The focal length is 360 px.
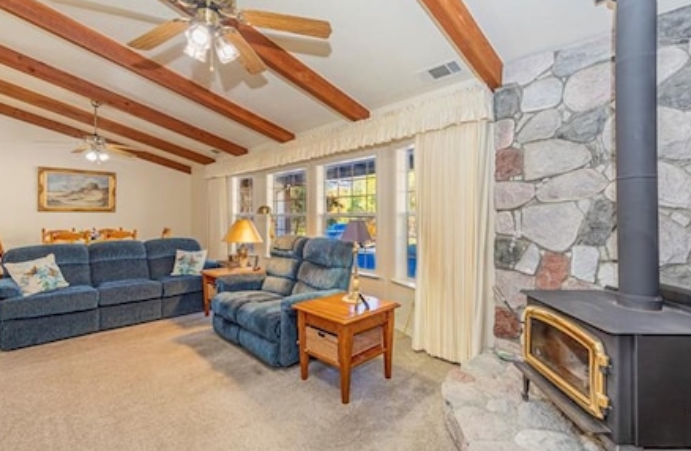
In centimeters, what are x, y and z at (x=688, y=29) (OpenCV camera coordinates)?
(201, -116, 213)

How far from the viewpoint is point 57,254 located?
426 centimetres

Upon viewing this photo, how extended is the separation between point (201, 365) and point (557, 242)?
3.04 m

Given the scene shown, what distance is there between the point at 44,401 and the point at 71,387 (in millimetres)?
217

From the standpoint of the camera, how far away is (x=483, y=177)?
3.12 metres

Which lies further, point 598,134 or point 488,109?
point 488,109

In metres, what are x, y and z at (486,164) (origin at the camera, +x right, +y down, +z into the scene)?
(1.20, -0.53, 3.11)

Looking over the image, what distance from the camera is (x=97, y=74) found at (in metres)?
4.21

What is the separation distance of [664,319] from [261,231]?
542cm

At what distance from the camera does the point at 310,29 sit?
1969 mm

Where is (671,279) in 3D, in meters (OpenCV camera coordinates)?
(1.93, 0.32, 2.20)

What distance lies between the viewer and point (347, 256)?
3.42 metres

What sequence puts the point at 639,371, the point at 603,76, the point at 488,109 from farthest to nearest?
the point at 488,109
the point at 603,76
the point at 639,371

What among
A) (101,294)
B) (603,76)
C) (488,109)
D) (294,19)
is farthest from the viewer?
(101,294)

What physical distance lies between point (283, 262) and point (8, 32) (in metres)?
3.58

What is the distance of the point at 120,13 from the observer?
264 centimetres

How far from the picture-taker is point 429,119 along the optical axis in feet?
11.1

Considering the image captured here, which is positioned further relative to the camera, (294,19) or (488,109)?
(488,109)

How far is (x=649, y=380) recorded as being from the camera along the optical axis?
1.49 metres

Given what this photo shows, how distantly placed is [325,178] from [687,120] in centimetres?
375

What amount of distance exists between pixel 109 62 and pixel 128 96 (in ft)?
3.76

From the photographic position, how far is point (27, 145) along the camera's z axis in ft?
20.2

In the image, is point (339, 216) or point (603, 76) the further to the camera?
point (339, 216)
